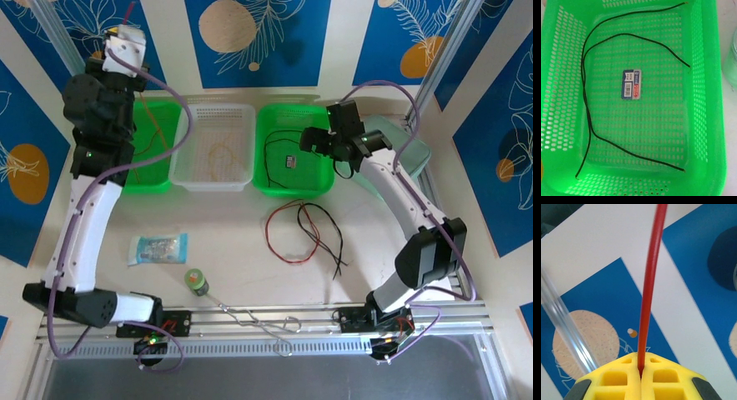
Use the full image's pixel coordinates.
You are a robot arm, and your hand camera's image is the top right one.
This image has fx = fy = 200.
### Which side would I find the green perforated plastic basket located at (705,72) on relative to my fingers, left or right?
right

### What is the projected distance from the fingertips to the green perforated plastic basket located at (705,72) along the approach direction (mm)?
160 millimetres

